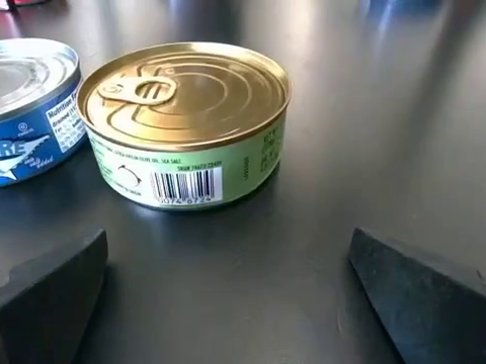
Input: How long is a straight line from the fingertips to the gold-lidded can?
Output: 2.1 inches
